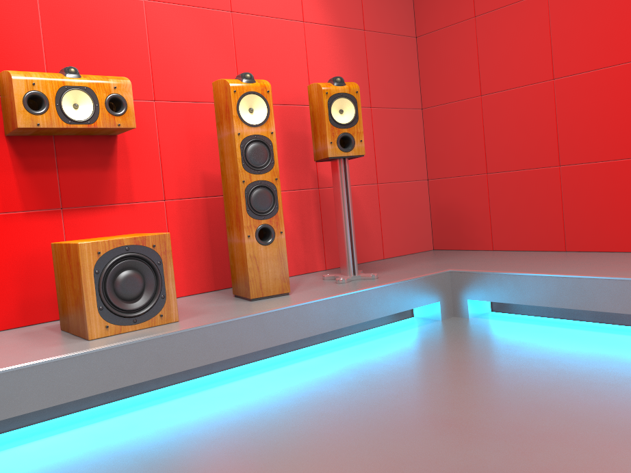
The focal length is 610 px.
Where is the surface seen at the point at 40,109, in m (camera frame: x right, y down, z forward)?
(-1.13, -0.53, 2.49)

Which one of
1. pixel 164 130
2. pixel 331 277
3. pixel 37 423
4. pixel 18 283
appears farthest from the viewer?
pixel 331 277

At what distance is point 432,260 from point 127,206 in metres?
1.84

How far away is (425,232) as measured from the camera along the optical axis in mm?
4270

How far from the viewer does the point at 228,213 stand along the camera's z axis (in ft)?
9.51

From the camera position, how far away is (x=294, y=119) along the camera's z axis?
357 centimetres

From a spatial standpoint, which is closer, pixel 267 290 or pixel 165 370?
pixel 165 370

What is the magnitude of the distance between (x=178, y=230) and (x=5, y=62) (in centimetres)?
108

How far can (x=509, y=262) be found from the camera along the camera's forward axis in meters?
3.32

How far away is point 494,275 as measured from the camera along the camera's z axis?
300 cm

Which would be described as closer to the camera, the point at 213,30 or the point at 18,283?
the point at 18,283

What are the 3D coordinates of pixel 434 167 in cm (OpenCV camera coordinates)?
(83, -49, 423)

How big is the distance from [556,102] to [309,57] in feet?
4.81

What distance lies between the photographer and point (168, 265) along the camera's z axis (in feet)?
7.90

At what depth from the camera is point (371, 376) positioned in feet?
7.56

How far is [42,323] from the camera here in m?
2.69

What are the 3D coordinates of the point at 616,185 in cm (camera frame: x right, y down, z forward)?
(163, -28, 327)

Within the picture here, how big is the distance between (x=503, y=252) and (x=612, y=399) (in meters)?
1.99

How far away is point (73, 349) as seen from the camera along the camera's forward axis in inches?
82.5

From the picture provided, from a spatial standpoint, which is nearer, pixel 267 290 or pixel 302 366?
pixel 302 366

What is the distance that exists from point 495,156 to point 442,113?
520mm

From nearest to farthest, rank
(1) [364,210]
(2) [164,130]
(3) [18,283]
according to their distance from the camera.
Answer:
(3) [18,283], (2) [164,130], (1) [364,210]

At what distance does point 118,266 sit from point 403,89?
2557mm
